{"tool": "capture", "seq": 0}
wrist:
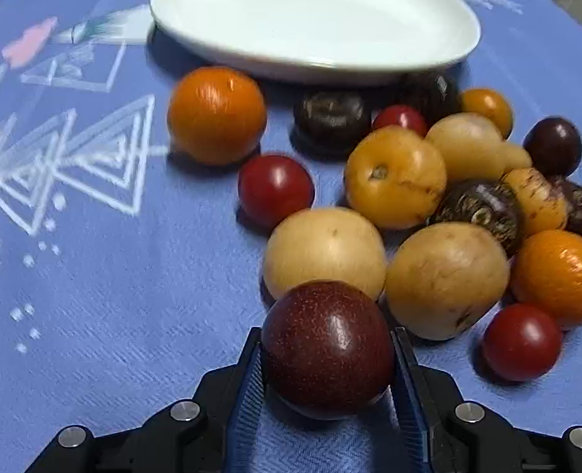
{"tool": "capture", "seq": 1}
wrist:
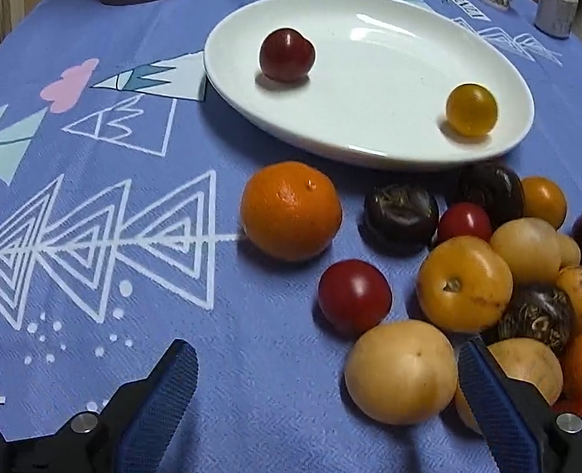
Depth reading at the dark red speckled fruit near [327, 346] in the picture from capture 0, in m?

0.095 metres

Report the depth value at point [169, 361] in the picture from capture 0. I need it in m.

0.132 metres

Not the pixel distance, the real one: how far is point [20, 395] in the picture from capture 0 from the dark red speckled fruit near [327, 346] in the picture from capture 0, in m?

0.125 metres

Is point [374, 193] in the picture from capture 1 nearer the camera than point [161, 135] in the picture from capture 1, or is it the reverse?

point [374, 193] in the picture from capture 1

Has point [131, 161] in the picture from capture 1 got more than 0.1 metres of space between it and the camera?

yes

